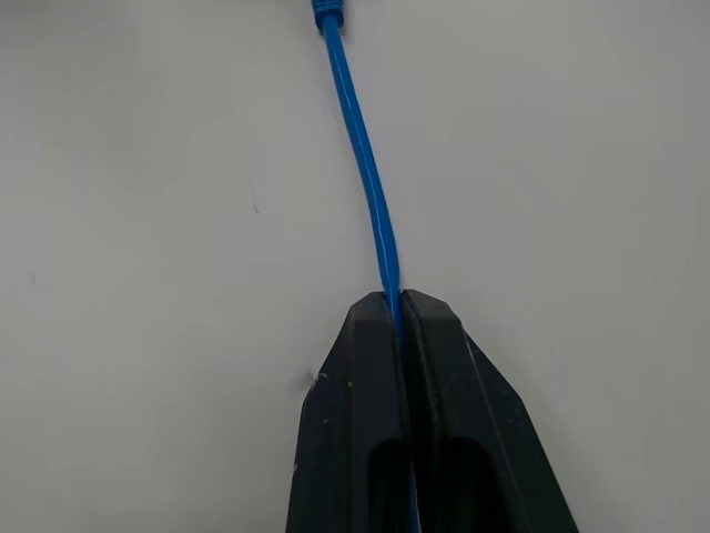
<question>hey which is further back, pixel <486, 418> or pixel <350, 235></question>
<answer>pixel <350, 235></answer>
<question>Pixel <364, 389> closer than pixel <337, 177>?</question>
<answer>yes</answer>
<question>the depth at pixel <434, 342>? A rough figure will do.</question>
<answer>~3 in</answer>
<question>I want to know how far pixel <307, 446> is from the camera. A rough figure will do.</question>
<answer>~2 in</answer>
